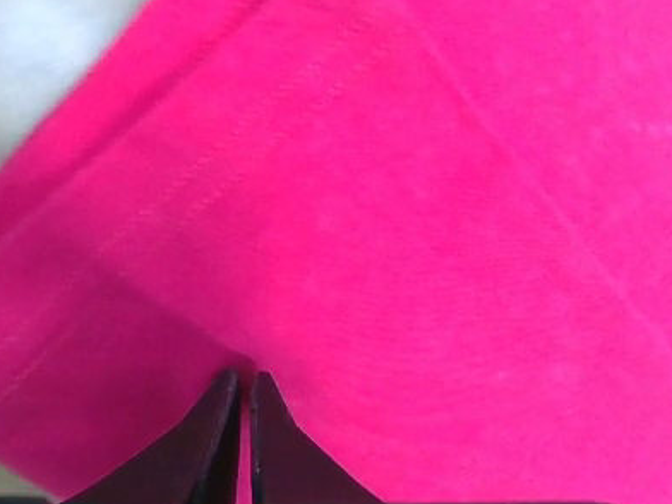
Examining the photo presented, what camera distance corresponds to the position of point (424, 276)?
0.515 feet

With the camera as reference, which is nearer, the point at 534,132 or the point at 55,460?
the point at 55,460

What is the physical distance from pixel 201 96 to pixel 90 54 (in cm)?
2.3

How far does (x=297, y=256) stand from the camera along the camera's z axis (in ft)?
0.487

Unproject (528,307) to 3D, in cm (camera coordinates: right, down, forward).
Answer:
(4.6, 1.4, 16.5)

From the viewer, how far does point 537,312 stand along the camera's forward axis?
0.166 metres

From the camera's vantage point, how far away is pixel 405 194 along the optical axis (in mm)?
153

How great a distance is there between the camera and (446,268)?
158 millimetres

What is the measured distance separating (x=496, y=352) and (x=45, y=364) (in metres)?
0.104

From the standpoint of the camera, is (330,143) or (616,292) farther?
(616,292)

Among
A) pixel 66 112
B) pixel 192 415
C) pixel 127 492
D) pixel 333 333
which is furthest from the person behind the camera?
pixel 333 333

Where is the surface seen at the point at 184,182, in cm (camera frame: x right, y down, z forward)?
(-3.2, -1.4, 13.9)

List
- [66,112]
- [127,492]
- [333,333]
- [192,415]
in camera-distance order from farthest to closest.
[333,333]
[66,112]
[192,415]
[127,492]

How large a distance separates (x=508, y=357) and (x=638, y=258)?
4.1 centimetres

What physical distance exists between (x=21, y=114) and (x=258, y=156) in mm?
48

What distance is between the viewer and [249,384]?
150mm

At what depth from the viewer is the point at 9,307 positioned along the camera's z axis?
0.133 meters

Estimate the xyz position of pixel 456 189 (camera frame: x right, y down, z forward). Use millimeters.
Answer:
(27, -14, 156)

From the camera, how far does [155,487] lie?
8.1 cm

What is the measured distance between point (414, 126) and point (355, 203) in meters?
0.021

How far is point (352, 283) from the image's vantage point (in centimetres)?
15.3

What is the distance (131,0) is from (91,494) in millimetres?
98

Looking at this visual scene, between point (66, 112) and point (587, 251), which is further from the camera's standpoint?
point (587, 251)
